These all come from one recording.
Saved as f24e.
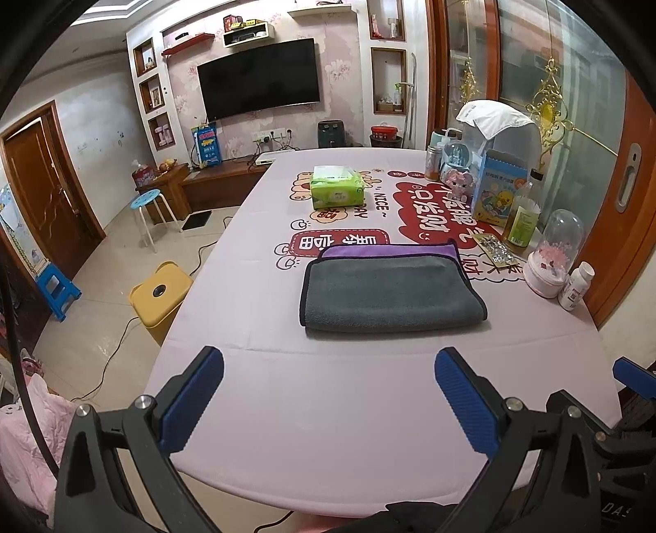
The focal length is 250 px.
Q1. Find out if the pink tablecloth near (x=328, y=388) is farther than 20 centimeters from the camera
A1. yes

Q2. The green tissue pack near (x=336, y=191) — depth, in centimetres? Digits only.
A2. 60.6

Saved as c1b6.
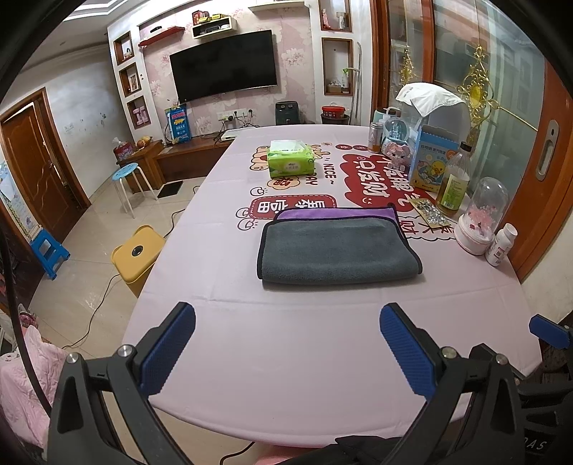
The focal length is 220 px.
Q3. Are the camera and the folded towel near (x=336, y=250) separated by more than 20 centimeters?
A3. yes

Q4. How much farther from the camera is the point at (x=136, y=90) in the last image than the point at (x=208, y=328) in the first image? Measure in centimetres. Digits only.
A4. 125.6

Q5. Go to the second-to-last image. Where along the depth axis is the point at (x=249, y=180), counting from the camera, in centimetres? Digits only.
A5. 203.8

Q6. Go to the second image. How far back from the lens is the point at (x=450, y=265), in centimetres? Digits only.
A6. 37.1

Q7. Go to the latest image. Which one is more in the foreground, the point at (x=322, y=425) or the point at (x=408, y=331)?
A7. point at (x=408, y=331)

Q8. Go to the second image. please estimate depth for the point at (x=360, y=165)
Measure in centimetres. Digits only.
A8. 66.5

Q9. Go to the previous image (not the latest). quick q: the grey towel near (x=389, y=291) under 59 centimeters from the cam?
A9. yes

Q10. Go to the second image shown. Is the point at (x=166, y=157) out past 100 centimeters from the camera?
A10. yes

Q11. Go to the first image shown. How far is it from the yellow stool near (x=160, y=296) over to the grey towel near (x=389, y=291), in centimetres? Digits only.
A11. 93.1

